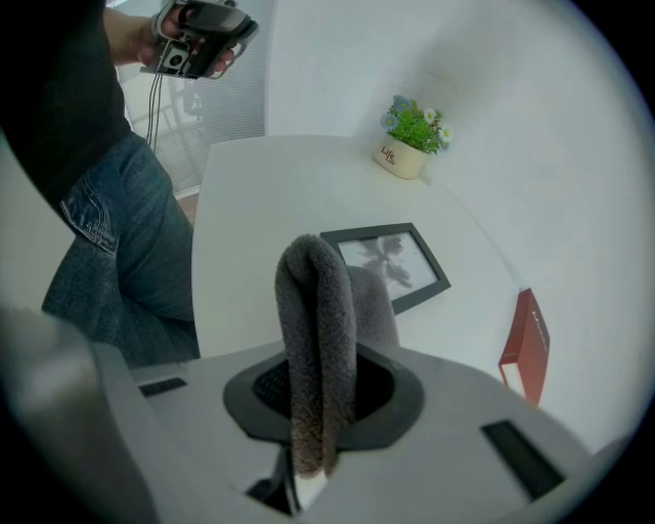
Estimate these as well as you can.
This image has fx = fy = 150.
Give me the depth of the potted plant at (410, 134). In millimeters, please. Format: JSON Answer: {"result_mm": 265}
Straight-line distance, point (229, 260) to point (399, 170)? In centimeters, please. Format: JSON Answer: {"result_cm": 38.9}
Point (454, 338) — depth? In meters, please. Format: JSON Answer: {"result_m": 0.151}
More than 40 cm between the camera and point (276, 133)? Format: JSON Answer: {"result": true}
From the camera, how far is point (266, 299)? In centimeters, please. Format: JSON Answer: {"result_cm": 13.9}
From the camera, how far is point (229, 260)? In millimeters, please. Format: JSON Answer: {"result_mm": 151}
